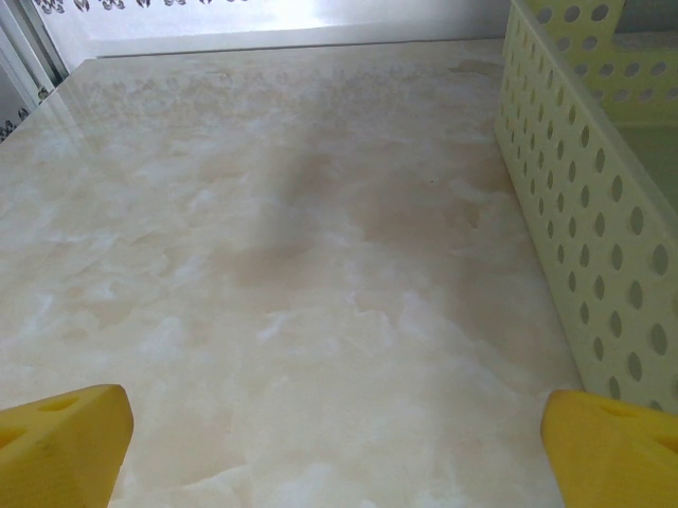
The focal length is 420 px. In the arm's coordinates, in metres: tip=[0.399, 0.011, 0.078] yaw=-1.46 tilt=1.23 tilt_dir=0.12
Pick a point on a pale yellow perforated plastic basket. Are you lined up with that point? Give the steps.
Pale yellow perforated plastic basket: pixel (587, 124)
Where the gripper would land if lowered vertically: (340, 491)
Error right in the picture ≈ 0.086 m
Error up in the picture ≈ 0.090 m
Picture right, in the arm's axes = (cos(yaw), sin(yaw)) = (cos(-1.46), sin(-1.46)) = (0.111, -0.994)
Picture up, in the arm's axes = (-sin(yaw), cos(yaw)) = (0.994, 0.111)
Move = error right * picture right + error up * picture up = 0.086 * (0.111, -0.994) + 0.090 * (0.994, 0.111) = (0.099, -0.075) m
Goal = tip + move = (0.399, 0.011) + (0.099, -0.075) = (0.498, -0.064) m
Distance to move = sqrt(0.099^2 + (-0.075)^2) = 0.124 m
Lined up (within 0.02 m)? 0.124 >= 0.02, so no
